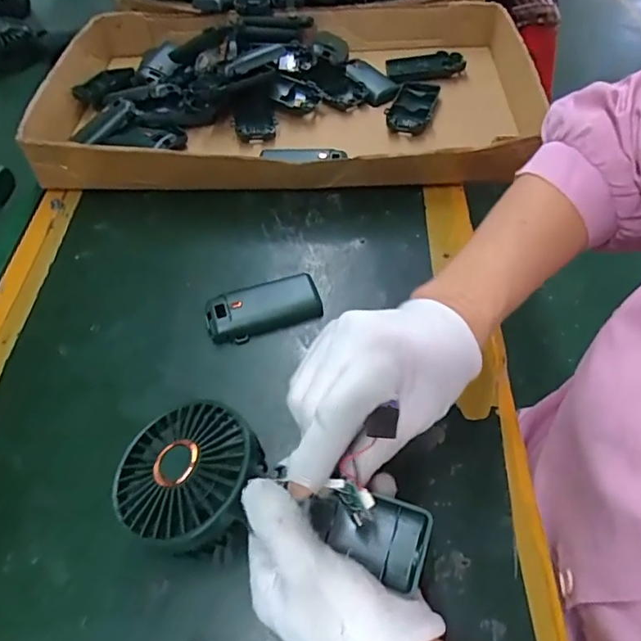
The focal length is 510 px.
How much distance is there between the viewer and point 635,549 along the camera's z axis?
228 mm

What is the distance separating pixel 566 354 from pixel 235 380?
994 millimetres

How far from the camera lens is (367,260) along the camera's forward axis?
1.511ft

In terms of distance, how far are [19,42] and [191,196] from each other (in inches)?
16.71

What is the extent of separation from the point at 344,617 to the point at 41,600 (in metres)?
0.200

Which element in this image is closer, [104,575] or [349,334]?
[349,334]

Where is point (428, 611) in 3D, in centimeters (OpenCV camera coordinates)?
(5.3, 14.4, 25.5)

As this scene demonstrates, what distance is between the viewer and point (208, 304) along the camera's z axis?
1.415ft

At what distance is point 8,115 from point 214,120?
0.415m

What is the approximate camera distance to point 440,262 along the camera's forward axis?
18.16 inches

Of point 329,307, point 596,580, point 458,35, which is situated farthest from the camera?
point 458,35

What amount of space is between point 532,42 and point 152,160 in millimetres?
1051

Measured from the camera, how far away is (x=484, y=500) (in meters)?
0.333

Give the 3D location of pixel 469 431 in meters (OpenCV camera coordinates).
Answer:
(0.105, 0.078, 0.363)

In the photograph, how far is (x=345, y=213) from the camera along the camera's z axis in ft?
1.637

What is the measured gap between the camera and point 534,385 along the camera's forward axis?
1177 mm

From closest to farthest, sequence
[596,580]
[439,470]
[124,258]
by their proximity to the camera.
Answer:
[596,580] → [439,470] → [124,258]

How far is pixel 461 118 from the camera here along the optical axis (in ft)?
1.928

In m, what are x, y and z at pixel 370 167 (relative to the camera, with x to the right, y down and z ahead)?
(0.047, -0.143, 0.480)

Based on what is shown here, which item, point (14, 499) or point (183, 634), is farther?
point (14, 499)

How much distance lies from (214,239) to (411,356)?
0.299 m

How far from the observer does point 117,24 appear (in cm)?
65.5

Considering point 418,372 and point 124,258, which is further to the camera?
point 124,258
